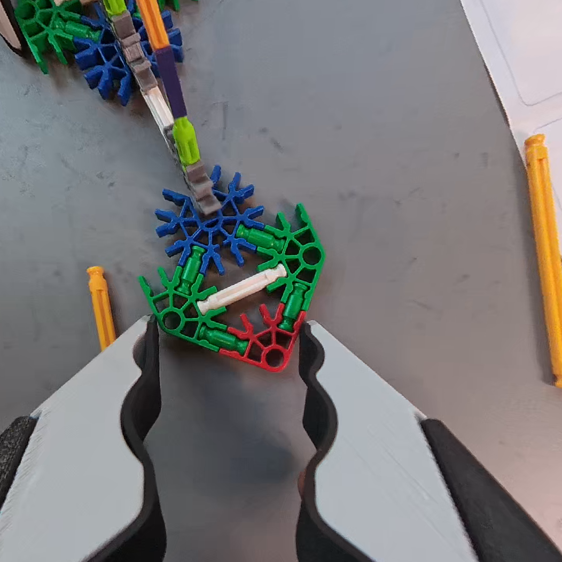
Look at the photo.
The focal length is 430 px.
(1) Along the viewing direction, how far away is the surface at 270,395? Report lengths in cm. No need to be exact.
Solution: roughly 15 cm
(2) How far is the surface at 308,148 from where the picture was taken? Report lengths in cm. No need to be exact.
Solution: roughly 17 cm
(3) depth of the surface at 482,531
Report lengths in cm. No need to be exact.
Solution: roughly 7 cm
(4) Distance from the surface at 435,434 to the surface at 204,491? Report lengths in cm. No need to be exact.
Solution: roughly 9 cm
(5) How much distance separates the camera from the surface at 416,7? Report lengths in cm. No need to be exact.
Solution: roughly 19 cm
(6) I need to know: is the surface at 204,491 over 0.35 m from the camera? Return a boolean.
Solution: false
